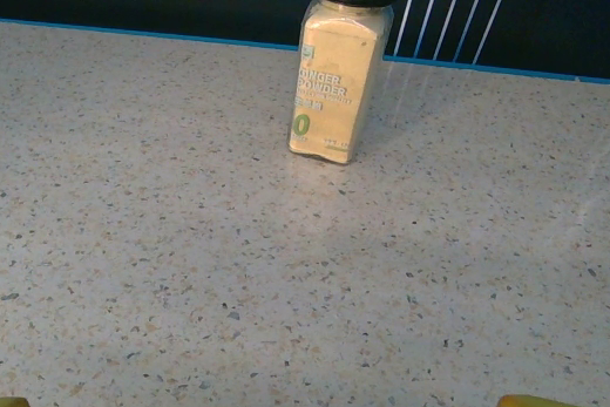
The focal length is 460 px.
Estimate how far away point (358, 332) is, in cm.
20.4
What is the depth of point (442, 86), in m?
0.369
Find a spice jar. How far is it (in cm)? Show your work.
Position in the image: (340, 70)
Edge pixels: (299, 47), (378, 67)
Size in pixels = √((378 − 299)² + (67 − 47)²) = 81 px
True size ≈ 4.3 cm
Distance = focal length × true size ÷ size in pixels = 460 × 4.3 ÷ 81 = 24.4 cm
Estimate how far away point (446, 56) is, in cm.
42.6
